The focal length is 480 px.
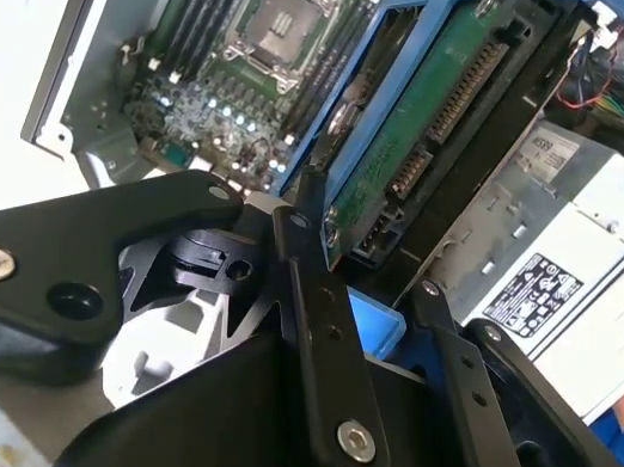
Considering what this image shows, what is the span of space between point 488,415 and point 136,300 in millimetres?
72

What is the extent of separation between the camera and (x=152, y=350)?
595 millimetres

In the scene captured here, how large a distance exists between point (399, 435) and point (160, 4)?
0.441 meters

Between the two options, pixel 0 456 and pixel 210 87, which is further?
pixel 210 87

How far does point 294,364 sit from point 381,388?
0.81 inches

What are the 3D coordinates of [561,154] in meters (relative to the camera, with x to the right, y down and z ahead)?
(0.199, -0.063, 0.370)

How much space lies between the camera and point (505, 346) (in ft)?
0.379

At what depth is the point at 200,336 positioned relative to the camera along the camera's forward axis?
0.578 m

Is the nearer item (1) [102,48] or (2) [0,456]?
(2) [0,456]

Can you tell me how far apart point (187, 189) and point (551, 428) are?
9.3cm

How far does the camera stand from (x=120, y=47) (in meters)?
0.387

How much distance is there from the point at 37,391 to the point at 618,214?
1.232ft

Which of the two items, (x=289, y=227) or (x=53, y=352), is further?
(x=289, y=227)

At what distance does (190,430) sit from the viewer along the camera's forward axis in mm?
65

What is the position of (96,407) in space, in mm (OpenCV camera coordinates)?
(-30, 25, 67)

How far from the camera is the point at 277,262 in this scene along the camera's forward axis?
0.105 meters

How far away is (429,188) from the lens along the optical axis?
12.1cm

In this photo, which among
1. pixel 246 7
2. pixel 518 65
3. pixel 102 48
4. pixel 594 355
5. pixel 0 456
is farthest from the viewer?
pixel 594 355

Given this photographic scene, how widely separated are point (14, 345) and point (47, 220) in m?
0.024

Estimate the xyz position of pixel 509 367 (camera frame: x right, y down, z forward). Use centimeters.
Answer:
(4.6, 3.1, 10.9)

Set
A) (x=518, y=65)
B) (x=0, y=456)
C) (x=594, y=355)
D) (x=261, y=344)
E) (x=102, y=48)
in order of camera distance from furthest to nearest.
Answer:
(x=594, y=355), (x=102, y=48), (x=518, y=65), (x=261, y=344), (x=0, y=456)

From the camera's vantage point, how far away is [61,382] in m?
0.067

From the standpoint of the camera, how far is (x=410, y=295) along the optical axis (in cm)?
12.5
